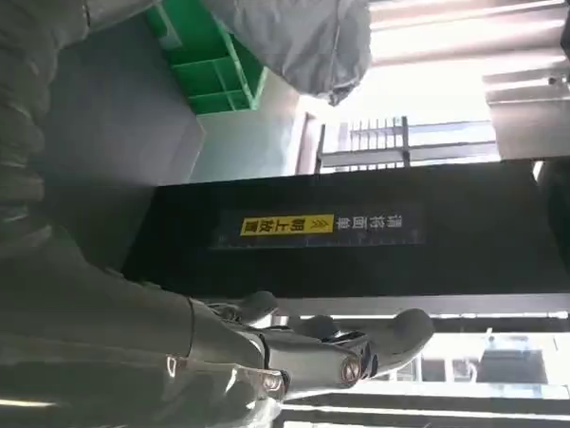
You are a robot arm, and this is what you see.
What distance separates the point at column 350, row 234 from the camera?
approx. 36 centimetres
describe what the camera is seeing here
A grey jointed robot hand reaches in from the left, next to a black panel carrying a label with Chinese characters. A green plastic crate and a grey wrapped item sit near the top, with bright windows or openings behind. The view looks tilted, and the right side is washed out by light.
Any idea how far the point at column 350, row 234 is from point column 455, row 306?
approx. 11 centimetres
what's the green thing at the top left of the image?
It's a green plastic crate, only partly in view.
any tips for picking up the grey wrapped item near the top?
The wrapping looks soft and wrinkled, so grip it gently but get enough of it that it doesn't slip.
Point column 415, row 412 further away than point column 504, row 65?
no
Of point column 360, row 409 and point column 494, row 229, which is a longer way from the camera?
point column 360, row 409
